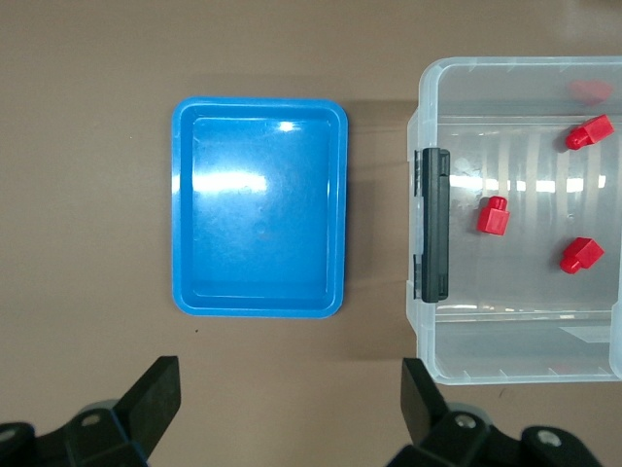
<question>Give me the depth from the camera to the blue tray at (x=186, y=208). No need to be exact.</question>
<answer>Roughly 23 in.</answer>
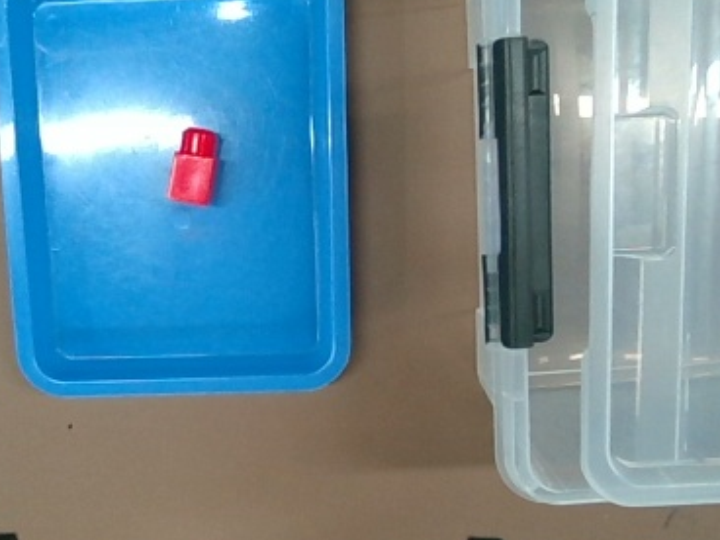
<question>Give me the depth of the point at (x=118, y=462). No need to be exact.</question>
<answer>Roughly 24 in.</answer>
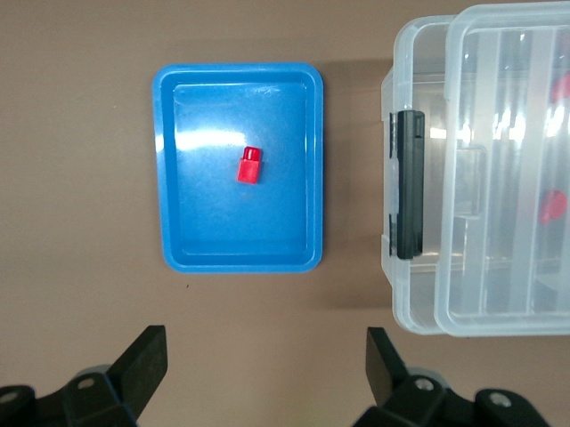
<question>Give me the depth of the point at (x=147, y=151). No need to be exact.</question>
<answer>Roughly 22 in.</answer>
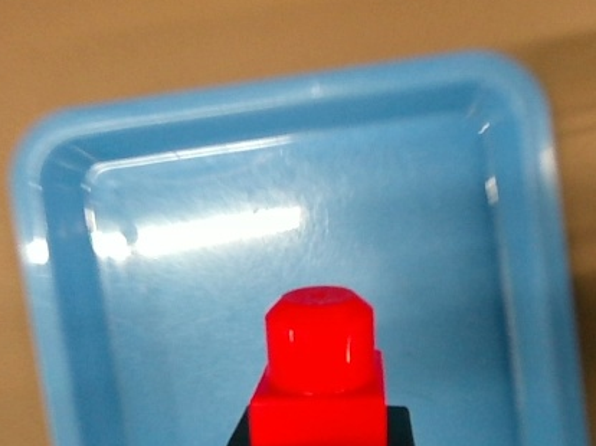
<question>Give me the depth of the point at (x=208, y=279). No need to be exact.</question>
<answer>Roughly 12 in.</answer>
